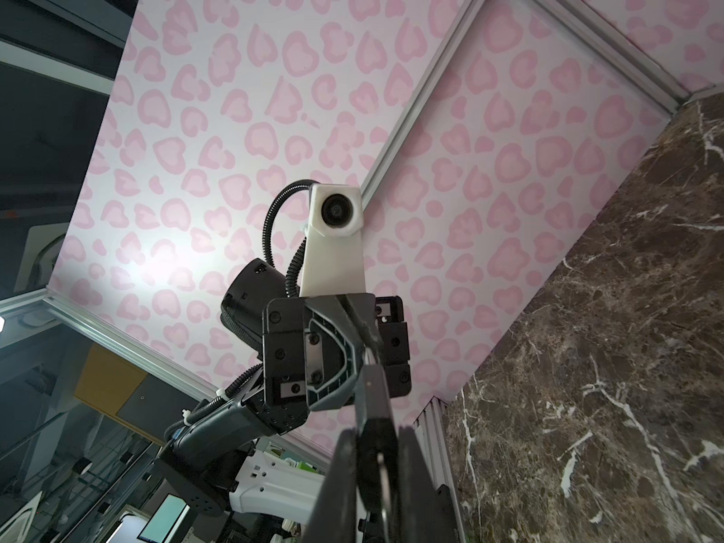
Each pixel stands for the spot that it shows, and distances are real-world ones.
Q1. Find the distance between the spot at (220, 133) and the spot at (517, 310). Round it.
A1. about 74 cm

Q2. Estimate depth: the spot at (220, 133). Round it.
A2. about 65 cm

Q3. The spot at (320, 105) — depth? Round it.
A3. about 62 cm

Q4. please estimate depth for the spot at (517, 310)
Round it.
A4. about 67 cm

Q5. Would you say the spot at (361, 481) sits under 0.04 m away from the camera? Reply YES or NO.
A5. NO

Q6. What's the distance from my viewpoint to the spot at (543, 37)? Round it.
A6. about 54 cm

